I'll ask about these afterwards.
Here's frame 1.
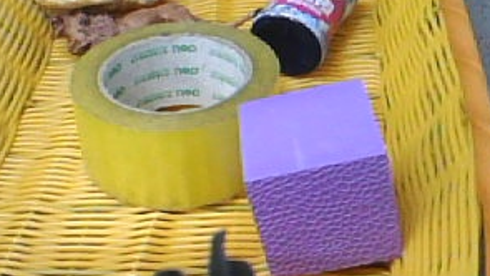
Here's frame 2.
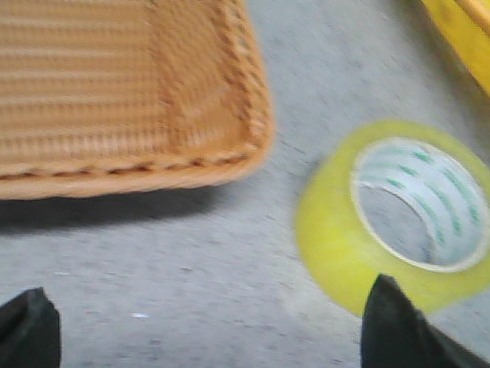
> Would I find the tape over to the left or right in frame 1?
Left.
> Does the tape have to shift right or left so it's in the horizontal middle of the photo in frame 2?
Left.
